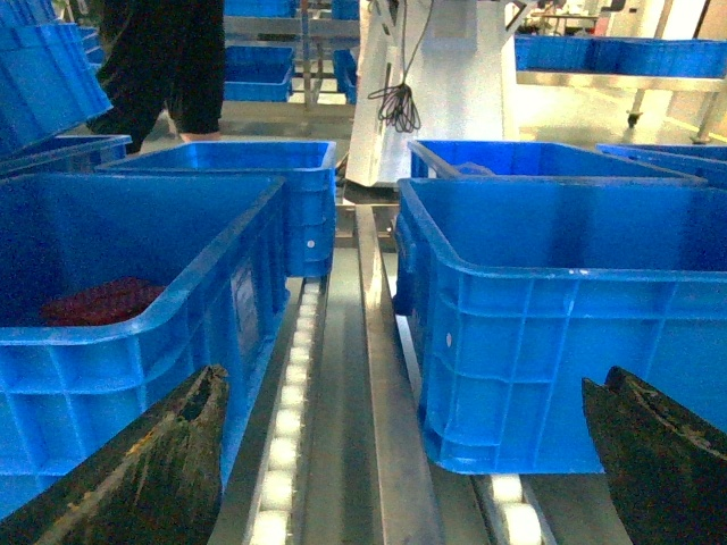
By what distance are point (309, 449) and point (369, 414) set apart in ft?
0.20

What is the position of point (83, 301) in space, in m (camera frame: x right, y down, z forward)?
(-0.332, 0.021, 0.529)

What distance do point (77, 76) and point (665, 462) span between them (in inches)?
38.38

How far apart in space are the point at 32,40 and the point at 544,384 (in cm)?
88.0

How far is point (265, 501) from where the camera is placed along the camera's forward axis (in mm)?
327

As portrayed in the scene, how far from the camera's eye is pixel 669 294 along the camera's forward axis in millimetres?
273

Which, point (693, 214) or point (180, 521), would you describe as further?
point (693, 214)

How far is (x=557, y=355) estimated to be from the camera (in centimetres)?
29.0

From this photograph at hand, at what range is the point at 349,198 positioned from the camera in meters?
1.34

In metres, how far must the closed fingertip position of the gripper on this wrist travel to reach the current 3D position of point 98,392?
0.18

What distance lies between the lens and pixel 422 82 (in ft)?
4.50

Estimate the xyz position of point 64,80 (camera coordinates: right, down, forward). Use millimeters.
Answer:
(-510, -336, 763)

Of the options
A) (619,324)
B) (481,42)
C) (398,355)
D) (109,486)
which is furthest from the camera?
(481,42)

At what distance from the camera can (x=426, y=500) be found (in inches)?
11.61

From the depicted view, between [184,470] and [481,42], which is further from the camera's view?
[481,42]

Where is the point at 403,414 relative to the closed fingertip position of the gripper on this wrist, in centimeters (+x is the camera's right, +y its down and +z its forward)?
(1.6, 8.4, 27.3)

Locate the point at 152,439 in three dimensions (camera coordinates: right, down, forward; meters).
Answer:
(-0.035, 0.025, 0.074)

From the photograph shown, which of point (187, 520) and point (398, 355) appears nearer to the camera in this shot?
point (187, 520)

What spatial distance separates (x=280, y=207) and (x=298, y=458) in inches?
11.72

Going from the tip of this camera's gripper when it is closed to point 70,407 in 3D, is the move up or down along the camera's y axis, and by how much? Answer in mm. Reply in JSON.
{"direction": "down", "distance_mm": 35}

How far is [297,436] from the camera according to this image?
38.2 centimetres

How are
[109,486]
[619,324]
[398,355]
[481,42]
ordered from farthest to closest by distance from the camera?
[481,42] → [398,355] → [619,324] → [109,486]

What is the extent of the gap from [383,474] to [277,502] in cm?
7.9

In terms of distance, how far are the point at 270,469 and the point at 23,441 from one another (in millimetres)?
176

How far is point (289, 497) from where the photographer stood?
1.080 feet

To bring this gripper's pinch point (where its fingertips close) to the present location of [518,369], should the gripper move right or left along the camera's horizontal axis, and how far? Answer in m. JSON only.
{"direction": "right", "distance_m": 0.084}

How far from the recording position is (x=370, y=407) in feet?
1.32
